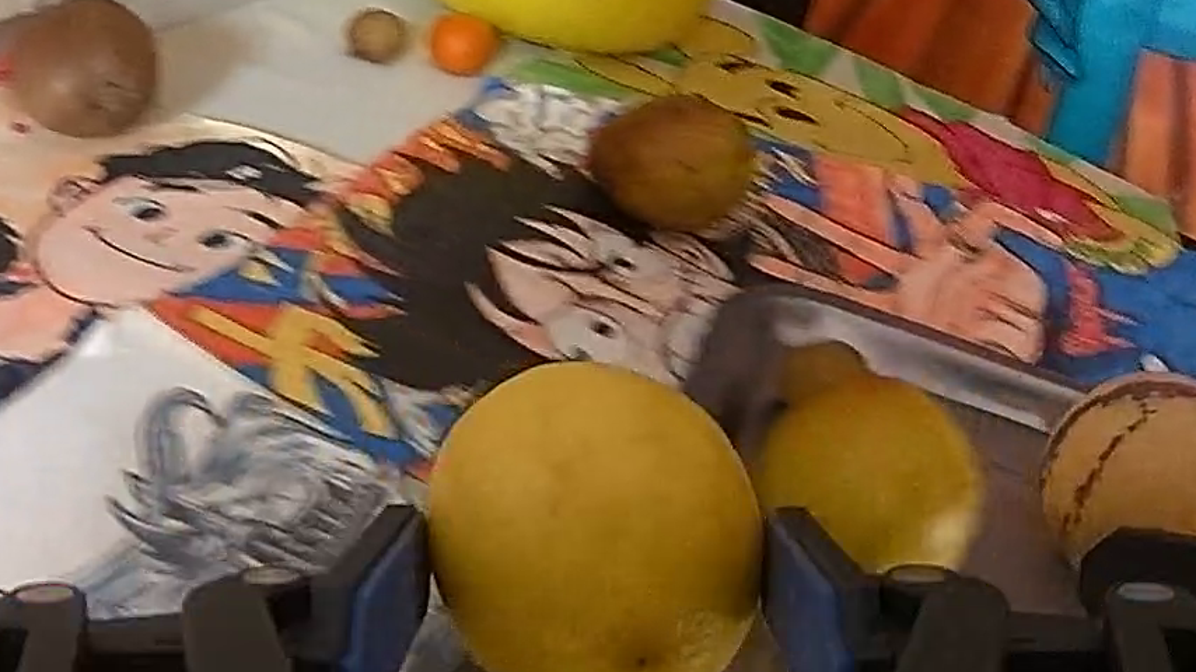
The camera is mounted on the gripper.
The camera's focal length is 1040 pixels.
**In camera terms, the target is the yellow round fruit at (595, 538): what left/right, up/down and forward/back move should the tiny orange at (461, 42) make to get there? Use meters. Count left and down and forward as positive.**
-0.064, 0.148, -0.348

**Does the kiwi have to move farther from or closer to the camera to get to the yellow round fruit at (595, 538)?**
closer

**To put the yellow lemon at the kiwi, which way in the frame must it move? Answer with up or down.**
up

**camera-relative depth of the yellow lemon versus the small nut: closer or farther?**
closer

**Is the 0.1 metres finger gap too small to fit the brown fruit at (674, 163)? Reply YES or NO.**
NO

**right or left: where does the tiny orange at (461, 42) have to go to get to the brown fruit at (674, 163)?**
right

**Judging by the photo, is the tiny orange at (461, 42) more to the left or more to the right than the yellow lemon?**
left

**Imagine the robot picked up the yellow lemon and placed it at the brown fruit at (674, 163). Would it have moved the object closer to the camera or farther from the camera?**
farther

